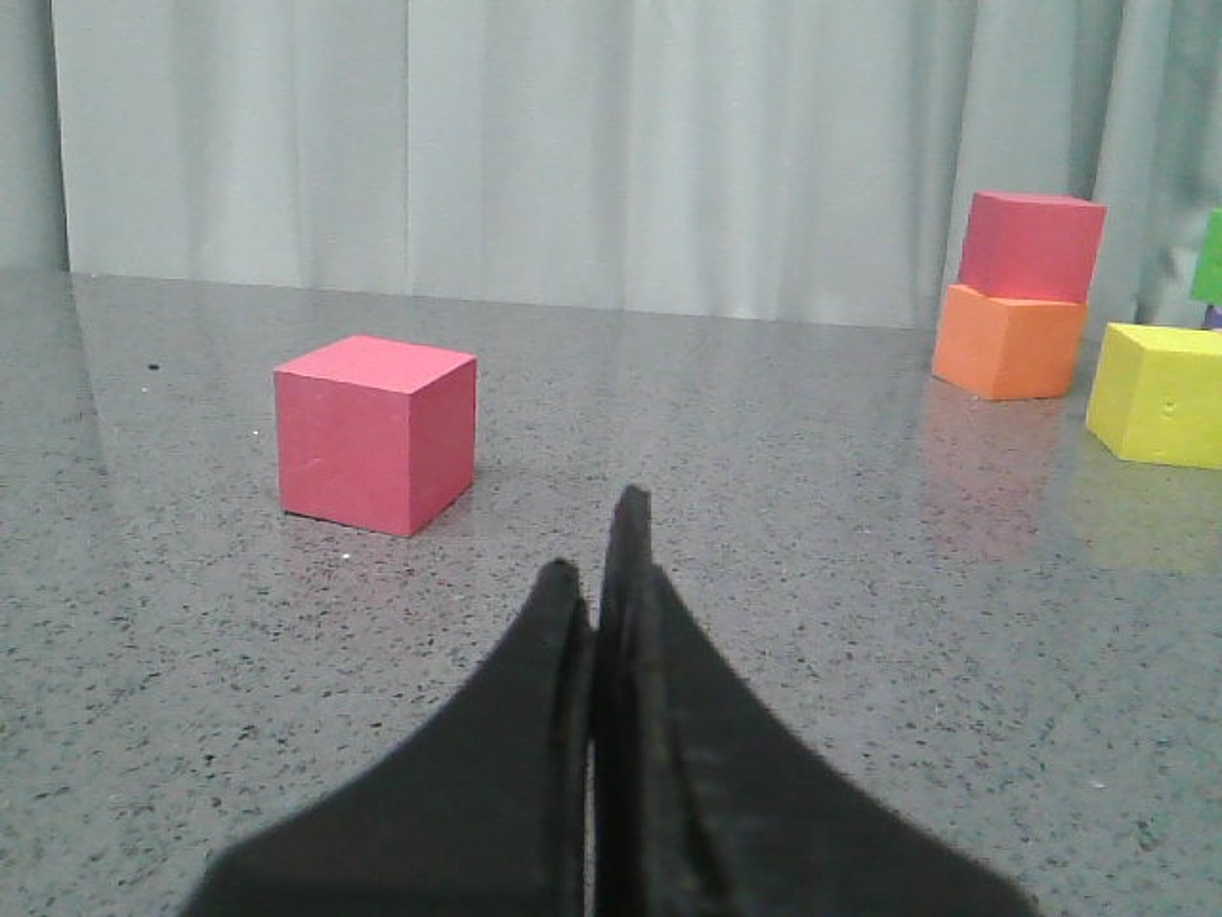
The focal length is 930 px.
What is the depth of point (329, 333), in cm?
66.2
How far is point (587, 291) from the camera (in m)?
0.782
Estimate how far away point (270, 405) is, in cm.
50.8
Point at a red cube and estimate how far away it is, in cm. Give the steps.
Location: (375, 432)
Endpoints: (277, 436), (474, 436)
Size in pixels = 474 − 277 = 197 px
True size ≈ 8.0 cm
Depth = focal length × true size / size in pixels = 930 × 8.0 / 197 = 37.8 cm
